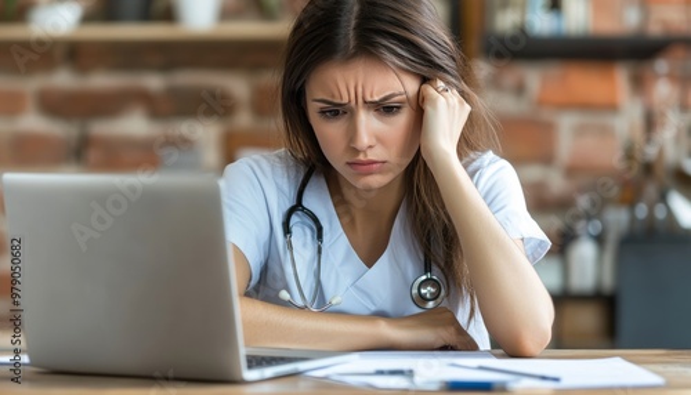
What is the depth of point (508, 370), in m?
1.911
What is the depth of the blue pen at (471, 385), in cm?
183.5
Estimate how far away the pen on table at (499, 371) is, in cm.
190.6
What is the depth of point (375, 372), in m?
1.918
